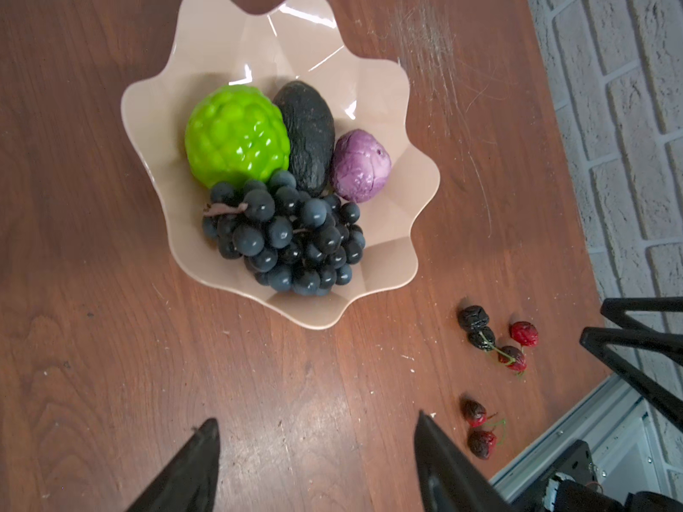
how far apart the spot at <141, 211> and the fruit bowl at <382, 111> 24.1 centimetres
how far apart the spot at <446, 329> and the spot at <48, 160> 40.5 centimetres
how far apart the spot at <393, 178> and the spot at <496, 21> 38.7 centimetres
